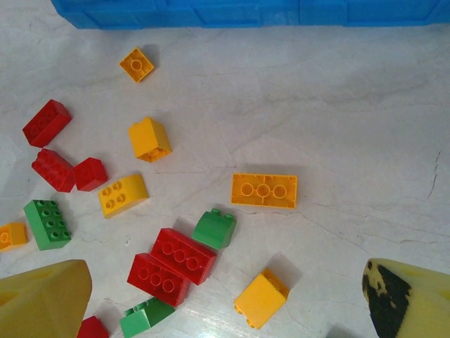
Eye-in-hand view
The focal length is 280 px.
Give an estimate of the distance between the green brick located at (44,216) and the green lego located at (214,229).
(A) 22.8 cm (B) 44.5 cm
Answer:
(A)
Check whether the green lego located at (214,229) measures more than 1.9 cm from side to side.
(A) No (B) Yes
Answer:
(B)
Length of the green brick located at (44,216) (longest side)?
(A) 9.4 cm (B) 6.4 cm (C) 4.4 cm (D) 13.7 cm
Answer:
(B)
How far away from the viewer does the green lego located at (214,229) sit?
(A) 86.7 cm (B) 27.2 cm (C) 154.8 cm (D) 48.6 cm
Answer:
(B)
